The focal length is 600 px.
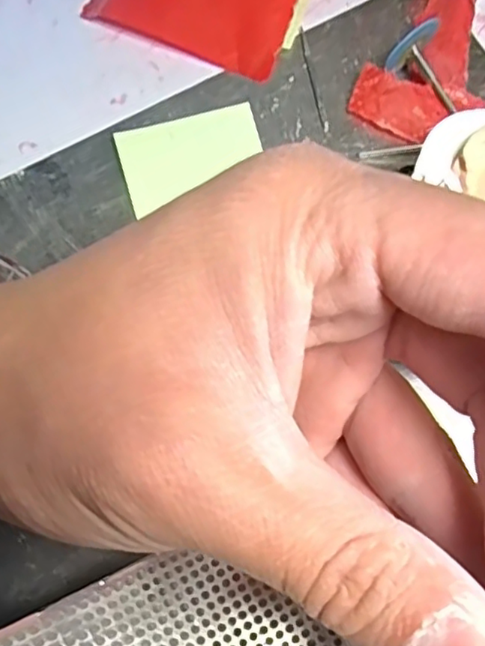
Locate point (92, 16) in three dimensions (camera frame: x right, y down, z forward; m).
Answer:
(-0.056, -0.114, 0.258)

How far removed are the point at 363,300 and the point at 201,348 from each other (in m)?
0.026

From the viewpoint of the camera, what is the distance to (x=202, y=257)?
9.6cm

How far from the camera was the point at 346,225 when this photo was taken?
89 millimetres

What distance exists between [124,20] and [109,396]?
20.6cm

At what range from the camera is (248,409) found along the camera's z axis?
9.2 cm

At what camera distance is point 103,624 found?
0.155 m

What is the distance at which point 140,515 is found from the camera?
0.085 meters

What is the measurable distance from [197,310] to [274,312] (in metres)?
0.012

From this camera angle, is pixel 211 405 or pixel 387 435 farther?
pixel 387 435

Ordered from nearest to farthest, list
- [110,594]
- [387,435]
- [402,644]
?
[402,644] → [387,435] → [110,594]

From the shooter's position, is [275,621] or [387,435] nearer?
[387,435]

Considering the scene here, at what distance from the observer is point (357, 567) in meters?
0.081

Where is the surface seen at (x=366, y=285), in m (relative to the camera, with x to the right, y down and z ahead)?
(0.019, -0.005, 0.090)

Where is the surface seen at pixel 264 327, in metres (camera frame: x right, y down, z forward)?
(0.004, 0.001, 0.095)

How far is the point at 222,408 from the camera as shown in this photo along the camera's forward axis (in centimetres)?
8.9

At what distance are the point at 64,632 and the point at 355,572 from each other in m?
0.104

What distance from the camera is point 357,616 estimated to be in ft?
0.265

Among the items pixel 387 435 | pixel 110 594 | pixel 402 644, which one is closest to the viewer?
pixel 402 644

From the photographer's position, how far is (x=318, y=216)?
91 millimetres

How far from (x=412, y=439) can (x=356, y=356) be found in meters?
0.019
